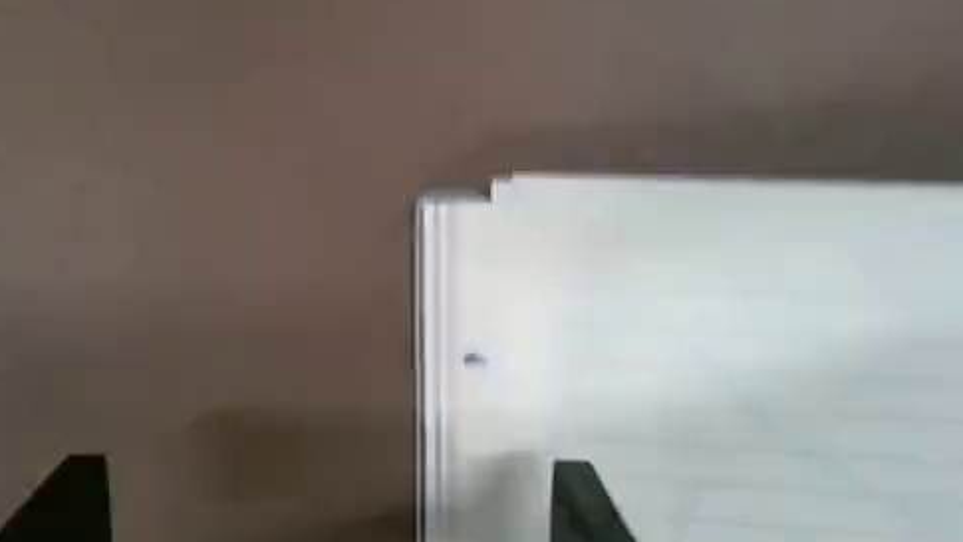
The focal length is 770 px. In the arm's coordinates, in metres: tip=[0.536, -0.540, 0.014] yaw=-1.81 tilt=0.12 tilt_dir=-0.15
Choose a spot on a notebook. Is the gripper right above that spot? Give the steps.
Notebook: pixel (771, 360)
Spot straight below the gripper: (340, 446)
Gap right in the picture ~ 0.091 m
Gap up in the picture ~ 0.021 m
Picture right, in the arm's axes = (cos(yaw), sin(yaw)) = (cos(-1.81), sin(-1.81)) = (-0.237, -0.972)
Picture up, in the arm's axes = (-sin(yaw), cos(yaw)) = (0.972, -0.237)
Move = gap right * picture right + gap up * picture up = 0.091 * (-0.237, -0.972) + 0.021 * (0.972, -0.237) = (-0.001, -0.093) m
Target = tip + move = (0.536, -0.540) + (-0.001, -0.093) = (0.535, -0.633) m
Length of the move = sqrt((-0.001)**2 + (-0.093)**2) = 0.093 m
Lined up (within 0.02 m)? 0.093 >= 0.02, so no
